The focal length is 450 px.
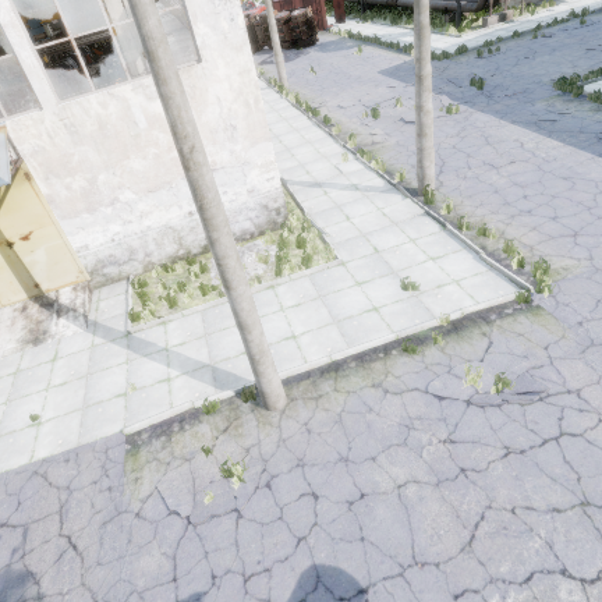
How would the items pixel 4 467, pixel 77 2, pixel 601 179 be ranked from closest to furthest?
1. pixel 4 467
2. pixel 601 179
3. pixel 77 2

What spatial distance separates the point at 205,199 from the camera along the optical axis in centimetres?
597

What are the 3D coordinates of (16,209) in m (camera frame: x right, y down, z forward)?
(-7.74, -2.47, 11.16)

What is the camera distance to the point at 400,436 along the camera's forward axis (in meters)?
8.23

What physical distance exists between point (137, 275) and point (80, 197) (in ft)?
9.84

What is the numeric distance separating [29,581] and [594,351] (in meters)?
10.5

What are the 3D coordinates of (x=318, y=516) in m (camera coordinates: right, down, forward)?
(0.22, 3.32, 7.44)

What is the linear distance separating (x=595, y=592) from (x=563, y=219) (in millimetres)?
8601

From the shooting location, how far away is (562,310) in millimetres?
9767

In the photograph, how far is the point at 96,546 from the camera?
24.8 feet

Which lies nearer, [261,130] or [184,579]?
[184,579]

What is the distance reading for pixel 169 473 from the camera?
8325mm

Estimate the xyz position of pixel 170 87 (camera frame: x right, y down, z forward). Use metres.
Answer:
(-1.57, -2.58, 4.99)

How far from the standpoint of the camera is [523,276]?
10676mm

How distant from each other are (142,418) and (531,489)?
7.02m

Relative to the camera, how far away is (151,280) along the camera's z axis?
13179 millimetres

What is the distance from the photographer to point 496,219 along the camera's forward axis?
12.5 meters

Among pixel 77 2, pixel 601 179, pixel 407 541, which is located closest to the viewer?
pixel 407 541

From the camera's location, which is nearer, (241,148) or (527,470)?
(527,470)

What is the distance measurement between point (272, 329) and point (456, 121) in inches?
497

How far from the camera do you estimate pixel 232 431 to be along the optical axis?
8.82 m

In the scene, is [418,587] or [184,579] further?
[184,579]

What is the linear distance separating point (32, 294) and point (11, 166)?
4.04m
